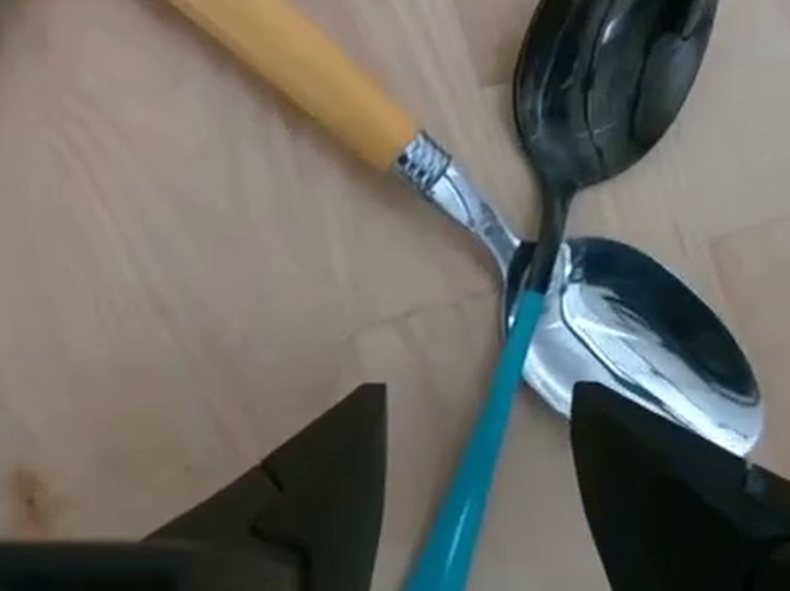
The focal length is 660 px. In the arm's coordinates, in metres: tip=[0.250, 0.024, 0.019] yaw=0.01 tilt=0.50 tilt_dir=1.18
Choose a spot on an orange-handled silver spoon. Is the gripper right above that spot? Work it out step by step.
Orange-handled silver spoon: at (653, 349)
Where the gripper would land: (432, 394)
Offset right in the image ≈ 0.048 m
Offset up in the image ≈ 0.010 m
Image right, in the arm's axes = (cos(yaw), sin(yaw)) = (cos(0.01), sin(0.01)) = (1.000, 0.010)
Image up, in the arm's axes = (-sin(yaw), cos(yaw)) = (-0.010, 1.000)
Move = offset right × image right + offset up × image up = 0.048 × (1.000, 0.010) + 0.010 × (-0.010, 1.000) = (0.048, 0.010) m
New position = tip + move = (0.250, 0.024) + (0.048, 0.010) = (0.298, 0.034) m
Length of the move = √(0.048² + 0.010²) = 0.049 m
Lined up (within 0.02 m)? 0.049 ≥ 0.02, so no
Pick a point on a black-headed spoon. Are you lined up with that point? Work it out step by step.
Black-headed spoon: at (618, 27)
Where the gripper would land: (432, 394)
Offset right in the image ≈ 0.036 m
Offset up in the image ≈ 0.078 m
Image right, in the arm's axes = (cos(yaw), sin(yaw)) = (cos(0.01), sin(0.01)) = (1.000, 0.010)
Image up, in the arm's axes = (-sin(yaw), cos(yaw)) = (-0.010, 1.000)
Move = offset right × image right + offset up × image up = 0.036 × (1.000, 0.010) + 0.078 × (-0.010, 1.000) = (0.035, 0.078) m
New position = tip + move = (0.250, 0.024) + (0.035, 0.078) = (0.285, 0.102) m
Length of the move = √(0.035² + 0.078²) = 0.085 m
Lined up (within 0.02 m)? 0.085 ≥ 0.02, so no
